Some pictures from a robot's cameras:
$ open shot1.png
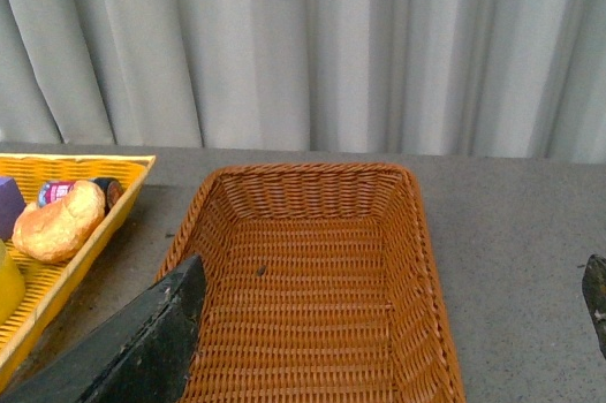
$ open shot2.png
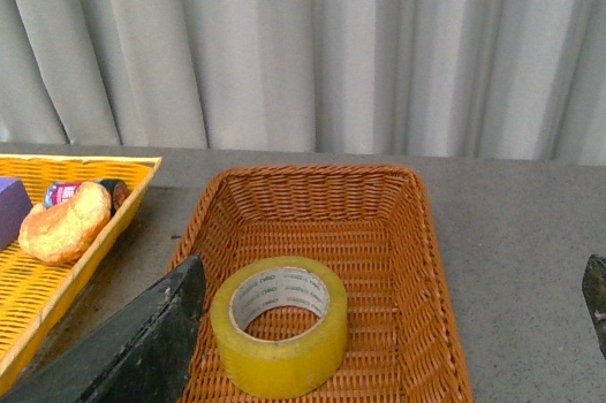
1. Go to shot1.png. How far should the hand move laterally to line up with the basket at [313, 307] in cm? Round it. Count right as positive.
-4
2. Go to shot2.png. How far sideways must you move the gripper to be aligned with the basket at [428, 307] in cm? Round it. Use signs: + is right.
+6
